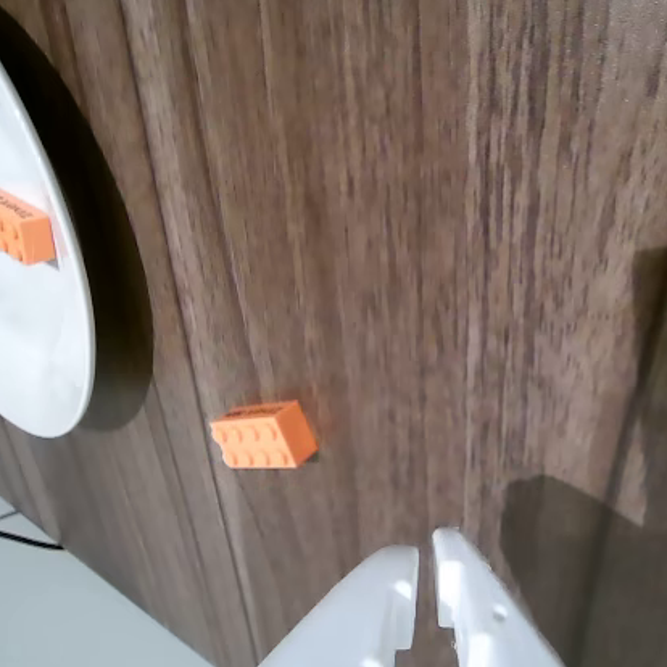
Q1. Can I get the width of the lego block at (268, 434)?
A1. 0.020 m

Q2. depth of the lego block at (268, 434)
A2. 0.173 m

